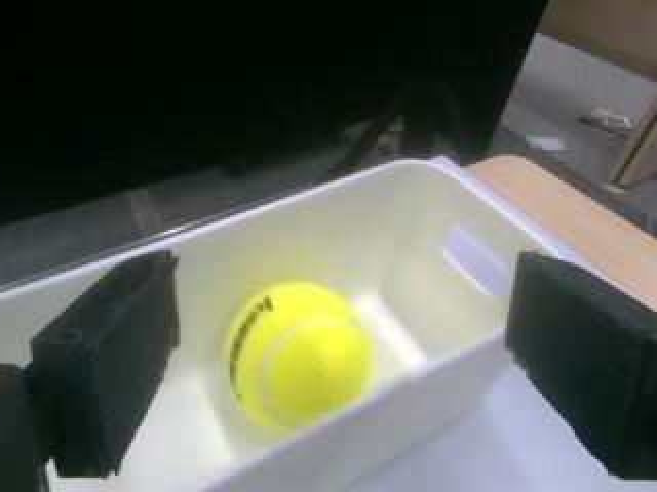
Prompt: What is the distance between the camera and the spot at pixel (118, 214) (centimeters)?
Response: 128.7 cm

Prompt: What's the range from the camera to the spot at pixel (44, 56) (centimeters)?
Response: 85.8 cm

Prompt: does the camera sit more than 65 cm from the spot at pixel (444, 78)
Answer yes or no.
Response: yes

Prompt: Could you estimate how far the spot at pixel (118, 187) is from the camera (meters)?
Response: 1.153 m

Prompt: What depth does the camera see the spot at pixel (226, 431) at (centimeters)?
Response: 21.8 cm

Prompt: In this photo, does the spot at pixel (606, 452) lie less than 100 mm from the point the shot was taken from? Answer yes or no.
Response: yes

